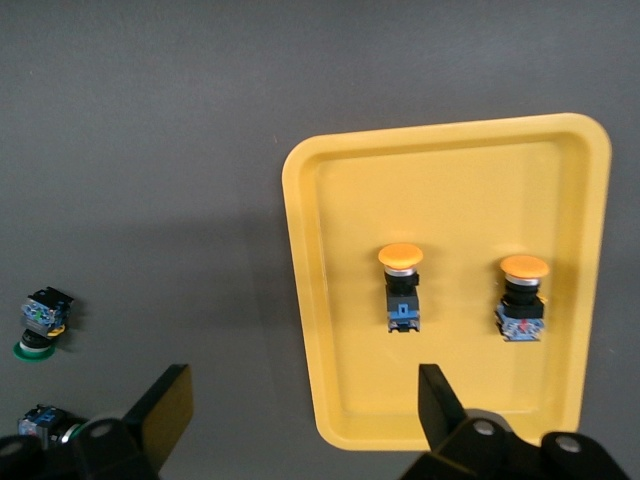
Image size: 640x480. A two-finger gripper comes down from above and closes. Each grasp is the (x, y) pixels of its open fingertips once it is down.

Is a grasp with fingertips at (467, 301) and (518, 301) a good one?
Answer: No

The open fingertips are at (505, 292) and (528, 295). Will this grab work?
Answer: No

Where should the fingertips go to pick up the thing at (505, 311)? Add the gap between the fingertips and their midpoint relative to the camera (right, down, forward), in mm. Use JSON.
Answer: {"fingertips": [[486, 295], [547, 293]], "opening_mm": 56, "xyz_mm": [186, 50, 369]}

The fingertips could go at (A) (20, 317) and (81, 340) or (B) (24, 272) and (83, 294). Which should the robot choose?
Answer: A

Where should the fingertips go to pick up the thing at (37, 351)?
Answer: [[58, 357], [64, 293]]

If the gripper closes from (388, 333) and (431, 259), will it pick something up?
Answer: No

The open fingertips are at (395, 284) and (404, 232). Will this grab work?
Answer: No

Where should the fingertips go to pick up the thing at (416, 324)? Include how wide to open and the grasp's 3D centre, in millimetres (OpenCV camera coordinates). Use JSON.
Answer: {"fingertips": [[374, 283], [427, 283]], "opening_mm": 51, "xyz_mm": [76, 41, 376]}

